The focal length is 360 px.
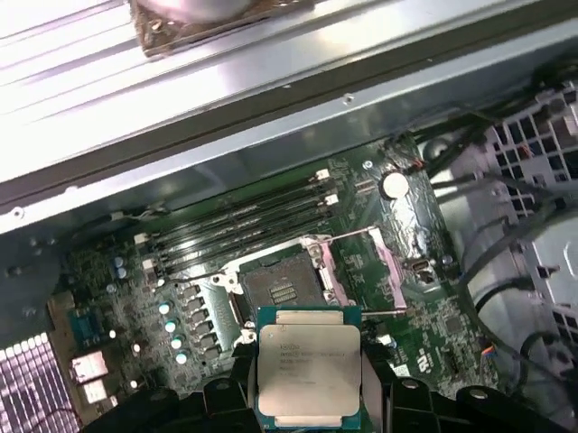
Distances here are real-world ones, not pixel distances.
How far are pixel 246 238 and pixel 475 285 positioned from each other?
20.1cm

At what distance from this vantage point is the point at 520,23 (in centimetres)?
14.6

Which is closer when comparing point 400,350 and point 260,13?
point 400,350

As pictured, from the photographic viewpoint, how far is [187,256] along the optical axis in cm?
28.8

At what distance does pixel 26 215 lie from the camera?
14.0 centimetres

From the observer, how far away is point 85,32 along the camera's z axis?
31.0cm

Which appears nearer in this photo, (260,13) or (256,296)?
(256,296)

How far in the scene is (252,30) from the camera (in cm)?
31.9

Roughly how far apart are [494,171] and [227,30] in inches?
10.48

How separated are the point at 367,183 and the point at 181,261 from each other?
0.164m

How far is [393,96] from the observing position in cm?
14.5

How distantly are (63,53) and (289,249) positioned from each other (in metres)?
0.261

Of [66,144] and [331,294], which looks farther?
[66,144]

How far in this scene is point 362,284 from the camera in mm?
291

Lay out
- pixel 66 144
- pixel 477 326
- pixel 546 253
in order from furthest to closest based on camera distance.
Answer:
pixel 66 144 > pixel 477 326 > pixel 546 253

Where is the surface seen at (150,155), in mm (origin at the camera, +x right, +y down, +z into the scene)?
(-55, -26, 140)

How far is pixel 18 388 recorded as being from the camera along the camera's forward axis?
0.254 meters

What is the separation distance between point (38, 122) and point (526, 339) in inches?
17.66

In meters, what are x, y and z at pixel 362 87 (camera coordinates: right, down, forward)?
(0.030, -0.054, 0.144)

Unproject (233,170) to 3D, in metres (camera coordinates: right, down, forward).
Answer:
(-0.035, -0.032, 0.227)

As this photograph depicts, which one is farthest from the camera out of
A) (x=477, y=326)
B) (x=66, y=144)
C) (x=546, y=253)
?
(x=66, y=144)

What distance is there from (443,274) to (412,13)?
23.2 cm

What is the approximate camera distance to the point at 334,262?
27.8 centimetres
